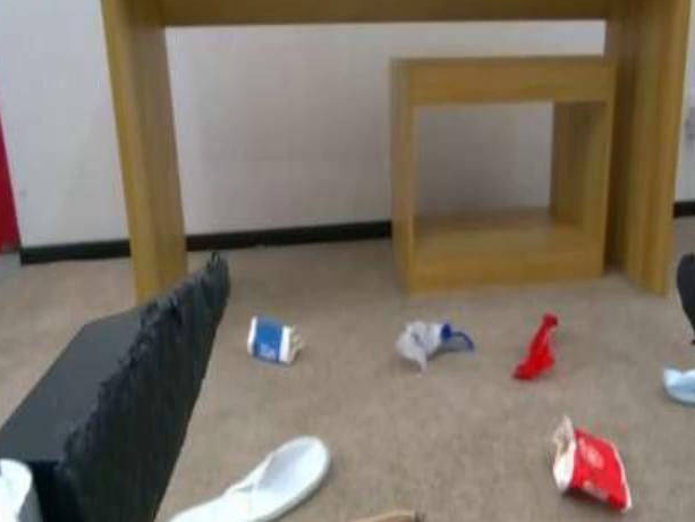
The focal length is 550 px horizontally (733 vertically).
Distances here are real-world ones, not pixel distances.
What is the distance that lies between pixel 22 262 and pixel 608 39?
1956 millimetres

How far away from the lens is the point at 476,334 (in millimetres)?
1272

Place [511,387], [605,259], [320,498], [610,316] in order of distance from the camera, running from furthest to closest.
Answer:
[605,259] > [610,316] > [511,387] > [320,498]

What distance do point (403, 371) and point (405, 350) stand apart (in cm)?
4.3

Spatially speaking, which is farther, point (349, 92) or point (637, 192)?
point (349, 92)

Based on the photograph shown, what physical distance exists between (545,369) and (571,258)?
52.4 centimetres

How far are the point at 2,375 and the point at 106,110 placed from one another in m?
0.803

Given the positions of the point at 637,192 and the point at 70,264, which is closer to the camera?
the point at 637,192

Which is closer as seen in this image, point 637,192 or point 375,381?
point 375,381

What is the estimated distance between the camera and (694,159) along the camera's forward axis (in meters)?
1.944

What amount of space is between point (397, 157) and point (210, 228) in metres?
0.707

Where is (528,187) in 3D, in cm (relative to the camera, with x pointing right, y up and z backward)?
(67.0, 20.3, -193.6)

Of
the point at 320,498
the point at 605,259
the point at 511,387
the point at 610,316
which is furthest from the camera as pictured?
the point at 605,259

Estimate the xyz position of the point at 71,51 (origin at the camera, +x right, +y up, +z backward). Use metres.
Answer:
(-0.854, 0.491, -1.811)

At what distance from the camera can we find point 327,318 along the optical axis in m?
1.409

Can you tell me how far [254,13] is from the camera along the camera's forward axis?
5.092 ft

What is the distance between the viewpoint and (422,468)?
34.57 inches

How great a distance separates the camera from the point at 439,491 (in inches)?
32.40

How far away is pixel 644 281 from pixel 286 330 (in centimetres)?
98.6

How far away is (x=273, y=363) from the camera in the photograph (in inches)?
48.00

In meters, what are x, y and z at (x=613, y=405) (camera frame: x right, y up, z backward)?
(0.510, -0.208, -0.976)

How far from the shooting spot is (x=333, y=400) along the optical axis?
107.4cm

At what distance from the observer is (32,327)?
147.8cm
